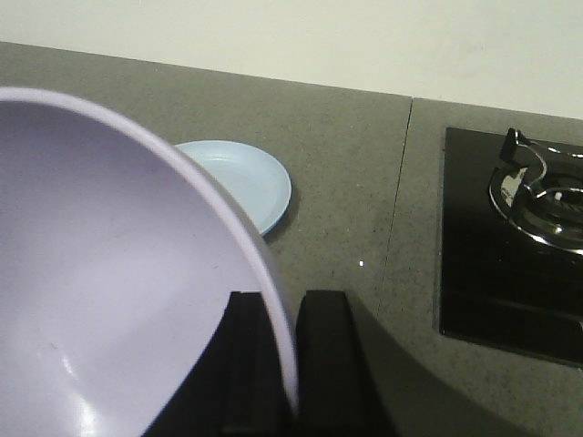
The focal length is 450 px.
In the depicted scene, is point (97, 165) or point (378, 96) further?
point (378, 96)

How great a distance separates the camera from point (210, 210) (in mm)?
138

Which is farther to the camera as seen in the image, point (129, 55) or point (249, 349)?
point (129, 55)

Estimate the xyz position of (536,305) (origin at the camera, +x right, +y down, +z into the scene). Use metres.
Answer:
(0.258, 0.105, 0.479)

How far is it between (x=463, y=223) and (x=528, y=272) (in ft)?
0.307

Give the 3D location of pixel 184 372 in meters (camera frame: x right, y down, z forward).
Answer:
(-0.037, 0.058, 0.158)

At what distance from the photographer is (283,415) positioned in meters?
0.077

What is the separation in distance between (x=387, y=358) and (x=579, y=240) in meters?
0.560

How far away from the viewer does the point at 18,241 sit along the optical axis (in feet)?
0.510

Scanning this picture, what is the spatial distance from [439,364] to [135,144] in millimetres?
388

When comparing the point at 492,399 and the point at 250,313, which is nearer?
the point at 250,313

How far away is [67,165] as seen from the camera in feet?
0.455

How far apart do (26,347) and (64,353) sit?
0.042 feet

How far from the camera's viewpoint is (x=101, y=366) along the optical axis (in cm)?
17.0

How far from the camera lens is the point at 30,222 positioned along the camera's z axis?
0.153 metres

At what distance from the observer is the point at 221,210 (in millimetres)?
102

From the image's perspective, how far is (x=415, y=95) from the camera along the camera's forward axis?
0.859 meters

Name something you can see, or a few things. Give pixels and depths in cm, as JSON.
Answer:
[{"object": "black hob", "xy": [510, 247], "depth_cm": 54.2}]
